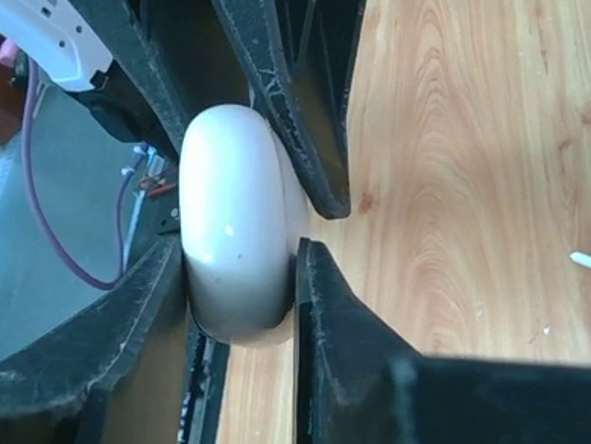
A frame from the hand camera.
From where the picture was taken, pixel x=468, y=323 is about 39.6 cm away.
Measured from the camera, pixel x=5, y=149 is 97.8 cm away.
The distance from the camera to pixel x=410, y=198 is 46.2 cm.
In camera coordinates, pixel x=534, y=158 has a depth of 41.4 cm.
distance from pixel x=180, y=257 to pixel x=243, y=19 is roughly 5.7 cm
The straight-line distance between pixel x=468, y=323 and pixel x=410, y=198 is 10.3 cm.
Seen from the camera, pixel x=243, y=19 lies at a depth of 14.6 cm.
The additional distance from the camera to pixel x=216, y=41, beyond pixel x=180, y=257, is 5.8 cm.
